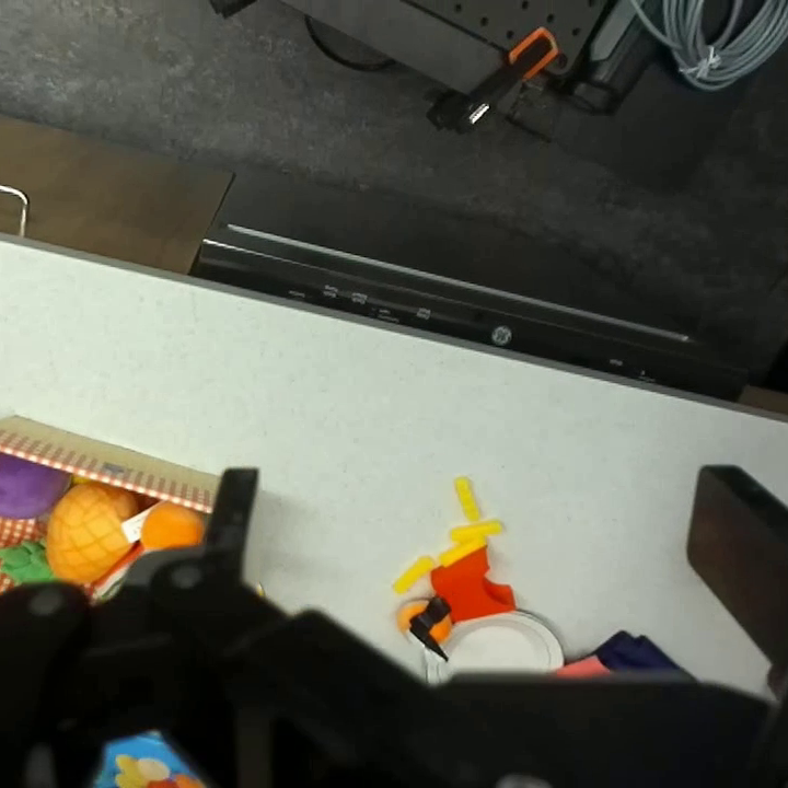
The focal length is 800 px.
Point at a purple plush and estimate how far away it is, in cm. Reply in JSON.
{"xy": [22, 488], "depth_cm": 73.7}
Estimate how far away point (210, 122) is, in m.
1.522
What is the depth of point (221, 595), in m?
0.111
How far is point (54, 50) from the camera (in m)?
1.470
